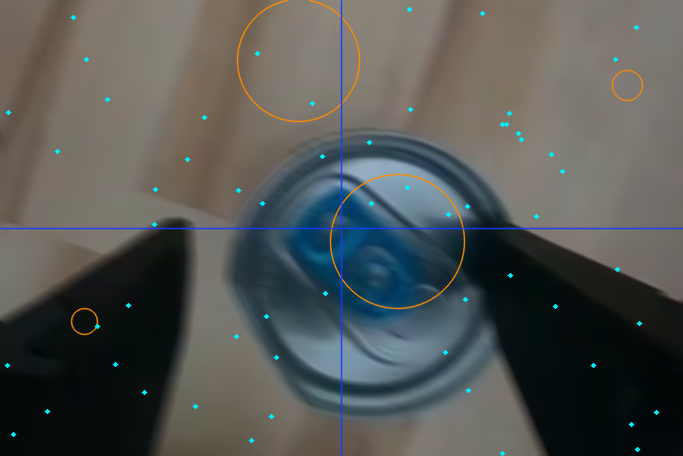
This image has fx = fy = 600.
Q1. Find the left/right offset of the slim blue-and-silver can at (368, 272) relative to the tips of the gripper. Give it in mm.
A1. 4 millimeters to the right

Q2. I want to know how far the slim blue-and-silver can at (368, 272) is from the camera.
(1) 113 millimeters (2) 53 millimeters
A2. 1

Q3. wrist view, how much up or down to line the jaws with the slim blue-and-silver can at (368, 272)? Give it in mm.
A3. 5 millimeters down

